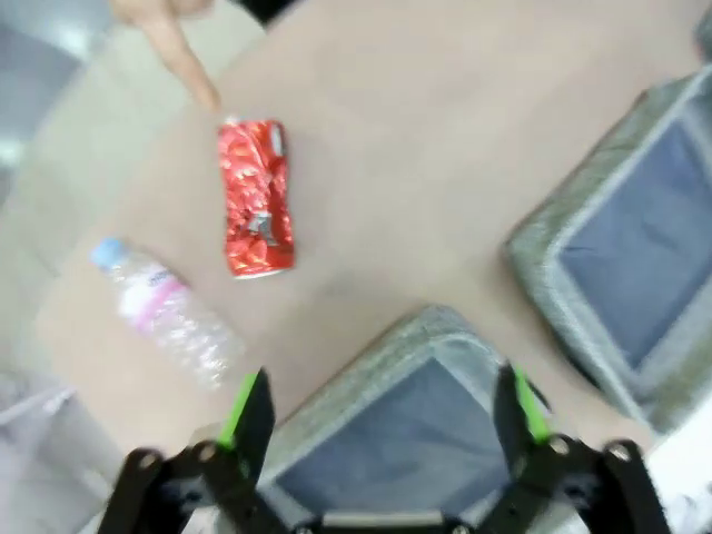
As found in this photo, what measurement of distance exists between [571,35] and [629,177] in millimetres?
148

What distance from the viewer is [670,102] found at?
0.228 metres

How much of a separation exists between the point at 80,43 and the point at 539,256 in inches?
70.82

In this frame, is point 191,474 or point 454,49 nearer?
point 191,474

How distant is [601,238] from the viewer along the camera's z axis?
31.3 centimetres

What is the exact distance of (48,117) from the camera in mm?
1200

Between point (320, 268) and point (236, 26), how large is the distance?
3.488 ft

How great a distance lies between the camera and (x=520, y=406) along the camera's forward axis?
112 millimetres

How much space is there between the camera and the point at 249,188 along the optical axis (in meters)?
0.298

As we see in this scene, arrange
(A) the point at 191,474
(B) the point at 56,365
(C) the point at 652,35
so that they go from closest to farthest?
(A) the point at 191,474
(C) the point at 652,35
(B) the point at 56,365

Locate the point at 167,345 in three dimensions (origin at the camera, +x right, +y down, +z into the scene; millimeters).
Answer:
(-164, 61, 315)

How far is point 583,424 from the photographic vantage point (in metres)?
0.339

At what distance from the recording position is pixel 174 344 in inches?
12.37

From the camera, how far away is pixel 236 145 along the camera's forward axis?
0.287m

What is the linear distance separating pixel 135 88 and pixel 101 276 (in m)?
1.148

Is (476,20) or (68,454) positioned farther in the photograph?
(68,454)

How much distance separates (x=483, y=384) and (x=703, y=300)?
0.262 metres

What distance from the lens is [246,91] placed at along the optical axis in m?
0.330

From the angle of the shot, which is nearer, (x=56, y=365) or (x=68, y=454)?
(x=56, y=365)

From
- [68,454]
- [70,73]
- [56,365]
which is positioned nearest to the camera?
[56,365]

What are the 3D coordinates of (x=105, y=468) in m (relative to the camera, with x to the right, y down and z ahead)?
(-1.147, 0.882, 1.416)

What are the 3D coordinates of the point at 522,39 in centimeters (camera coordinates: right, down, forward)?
(15.1, -21.6, 30.7)

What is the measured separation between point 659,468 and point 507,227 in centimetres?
52.4
